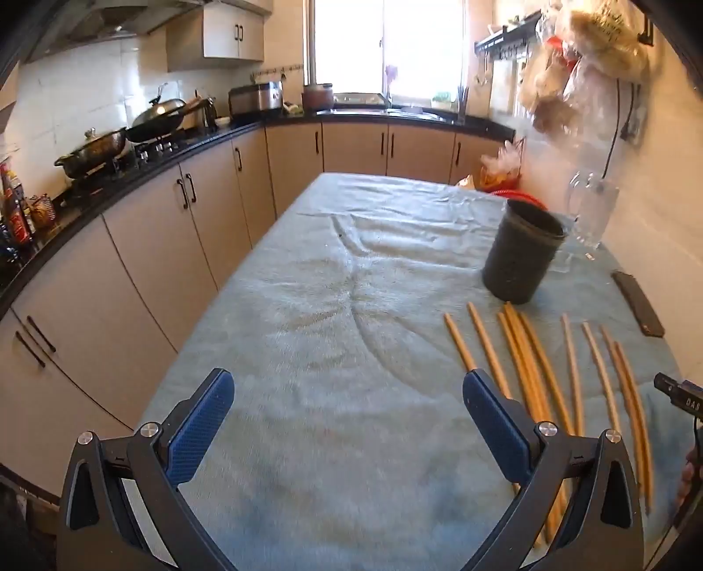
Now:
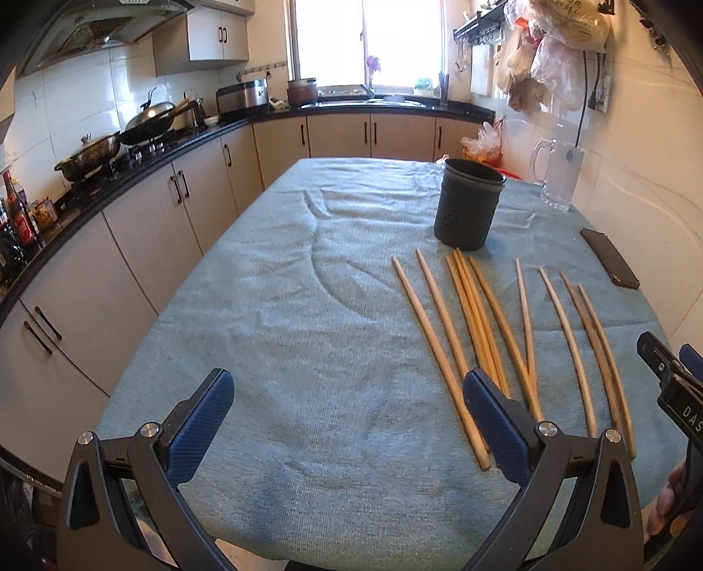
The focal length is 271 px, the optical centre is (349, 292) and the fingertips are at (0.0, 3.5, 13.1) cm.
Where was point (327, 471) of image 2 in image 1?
out of view
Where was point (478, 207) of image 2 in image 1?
[537, 262]
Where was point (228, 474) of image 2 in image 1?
out of view
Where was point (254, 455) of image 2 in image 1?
out of view
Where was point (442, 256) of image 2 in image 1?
[495, 312]
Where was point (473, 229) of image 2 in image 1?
[528, 283]
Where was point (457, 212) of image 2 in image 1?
[515, 264]
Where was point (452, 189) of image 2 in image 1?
[511, 238]
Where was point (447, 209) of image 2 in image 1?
[503, 259]
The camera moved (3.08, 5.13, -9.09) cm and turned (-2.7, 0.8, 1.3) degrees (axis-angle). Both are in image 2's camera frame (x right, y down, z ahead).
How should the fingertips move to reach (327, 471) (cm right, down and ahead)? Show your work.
In image 1: out of view, so can't triangulate
Depth by eye ≈ 14.6 cm
Right of the camera ≈ -1.4 cm
Down from the camera ≈ 11.5 cm
Offset = (right, down, depth) − fingertips = (-1.4, 11.5, 14.6) − (0.0, 3.5, 13.1) = (-1.4, 8.0, 1.5) cm
Between the fingers? no
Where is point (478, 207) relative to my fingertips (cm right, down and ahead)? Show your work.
In image 1: (537, 262)
Lens distortion: too large to triangulate
Depth by eye ≈ 27.8 cm
Right of the camera ≈ 15.0 cm
Down from the camera ≈ -9.8 cm
Offset = (right, down, depth) − fingertips = (15.0, -9.8, 27.8) − (0.0, 3.5, 13.1) = (15.0, -13.3, 14.7) cm
Between the fingers? no
